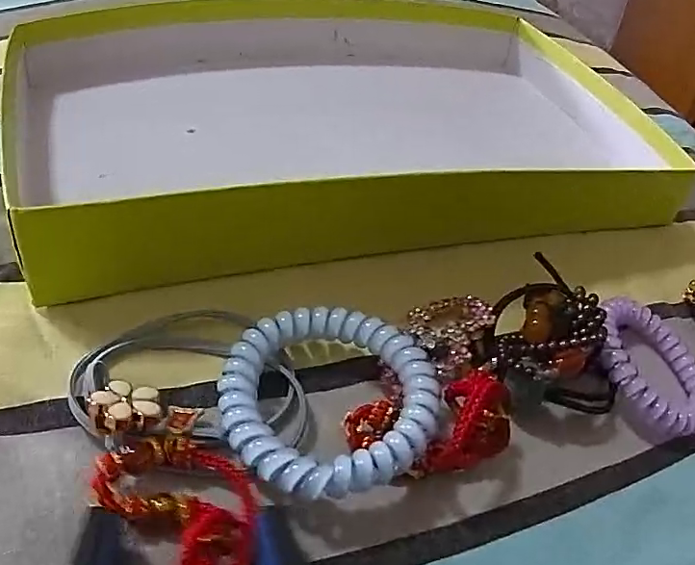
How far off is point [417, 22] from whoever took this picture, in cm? 31 cm
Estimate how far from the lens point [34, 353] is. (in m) 0.14 m
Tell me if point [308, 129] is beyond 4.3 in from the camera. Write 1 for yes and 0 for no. 1
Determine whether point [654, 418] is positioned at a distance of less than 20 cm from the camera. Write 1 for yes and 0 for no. 1
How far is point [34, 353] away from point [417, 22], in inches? 10 in
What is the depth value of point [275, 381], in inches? 6 in
